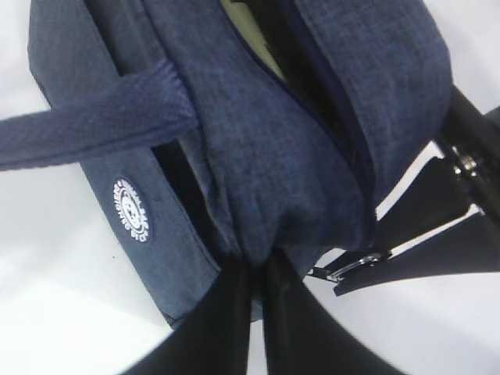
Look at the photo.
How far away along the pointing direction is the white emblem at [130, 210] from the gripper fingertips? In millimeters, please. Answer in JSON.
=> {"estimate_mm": 33}
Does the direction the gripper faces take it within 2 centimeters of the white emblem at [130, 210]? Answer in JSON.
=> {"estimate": false}
